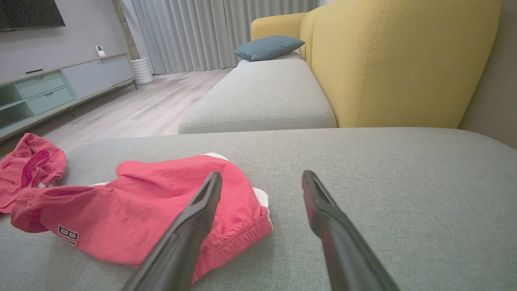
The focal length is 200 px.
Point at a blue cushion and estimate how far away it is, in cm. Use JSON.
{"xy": [268, 47], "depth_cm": 155.8}
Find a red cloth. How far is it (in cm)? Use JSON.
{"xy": [112, 218], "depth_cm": 24.5}
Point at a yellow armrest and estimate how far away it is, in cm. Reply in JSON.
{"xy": [280, 24], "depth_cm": 242.6}
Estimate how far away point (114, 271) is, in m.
0.22
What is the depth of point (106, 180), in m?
0.36
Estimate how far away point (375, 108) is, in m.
0.53
